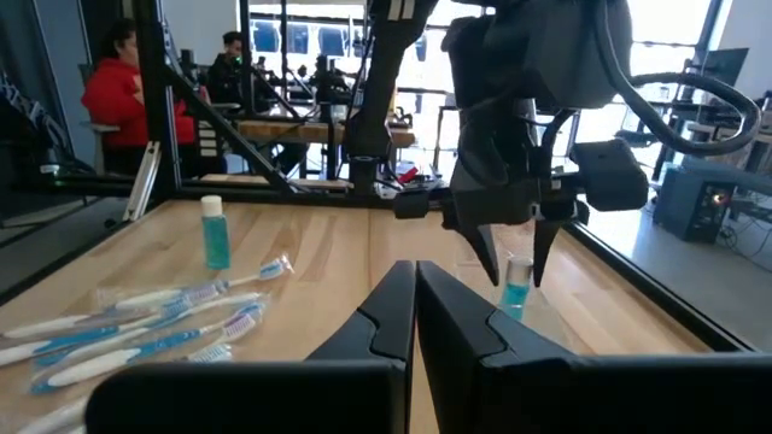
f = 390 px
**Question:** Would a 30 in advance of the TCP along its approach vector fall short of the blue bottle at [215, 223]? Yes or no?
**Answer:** no

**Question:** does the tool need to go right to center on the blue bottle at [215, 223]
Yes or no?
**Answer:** no

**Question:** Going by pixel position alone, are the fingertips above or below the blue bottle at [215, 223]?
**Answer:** below

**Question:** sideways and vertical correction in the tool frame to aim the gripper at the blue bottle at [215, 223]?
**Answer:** left by 8.5 in; down by 4.9 in

